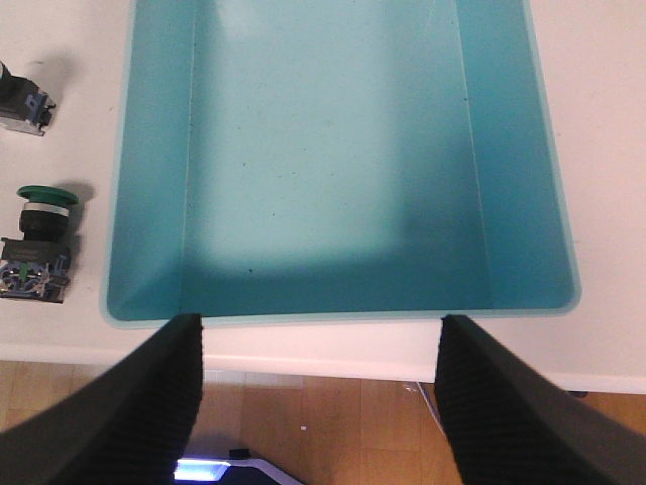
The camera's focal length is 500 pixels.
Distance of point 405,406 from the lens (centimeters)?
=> 100.1
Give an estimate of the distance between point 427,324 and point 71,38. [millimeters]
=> 355
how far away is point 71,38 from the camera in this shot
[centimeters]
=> 40.2
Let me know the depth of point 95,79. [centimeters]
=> 39.3
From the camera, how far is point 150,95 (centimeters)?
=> 31.2
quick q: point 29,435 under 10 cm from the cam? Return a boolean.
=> true
